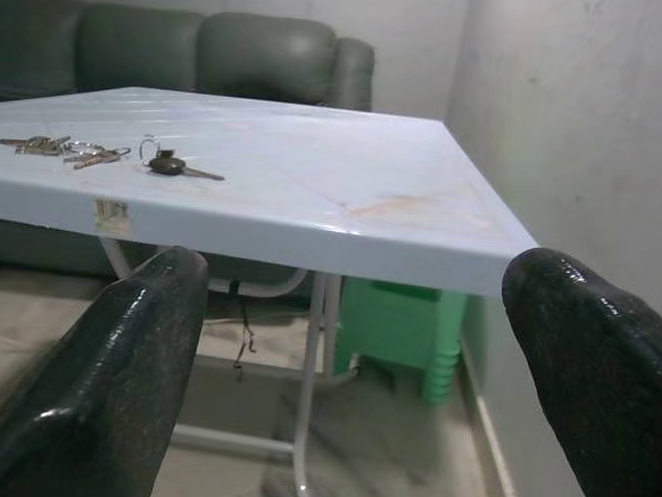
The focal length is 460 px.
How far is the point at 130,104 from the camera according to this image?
0.847 metres

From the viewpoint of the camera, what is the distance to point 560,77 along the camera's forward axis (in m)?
0.936

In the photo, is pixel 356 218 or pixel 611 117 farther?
pixel 611 117

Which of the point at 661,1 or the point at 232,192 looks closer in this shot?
the point at 232,192

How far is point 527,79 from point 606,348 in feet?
3.991

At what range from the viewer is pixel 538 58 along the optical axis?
1064 mm

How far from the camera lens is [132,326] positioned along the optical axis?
67 millimetres

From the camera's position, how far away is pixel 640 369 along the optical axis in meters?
0.064

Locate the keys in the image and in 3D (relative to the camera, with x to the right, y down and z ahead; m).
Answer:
(57, 147), at (-0.299, -0.111, 0.500)

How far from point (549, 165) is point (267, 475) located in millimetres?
860

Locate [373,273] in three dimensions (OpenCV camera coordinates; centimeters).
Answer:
(3.5, 2.1, 39.2)

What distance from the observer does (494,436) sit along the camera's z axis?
102.4 centimetres

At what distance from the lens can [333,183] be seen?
0.502 m

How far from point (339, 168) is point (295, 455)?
1.906ft

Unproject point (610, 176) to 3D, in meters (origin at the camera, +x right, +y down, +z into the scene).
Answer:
(0.434, -0.112, 0.727)

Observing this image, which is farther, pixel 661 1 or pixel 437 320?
pixel 437 320

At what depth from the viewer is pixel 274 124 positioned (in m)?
0.798
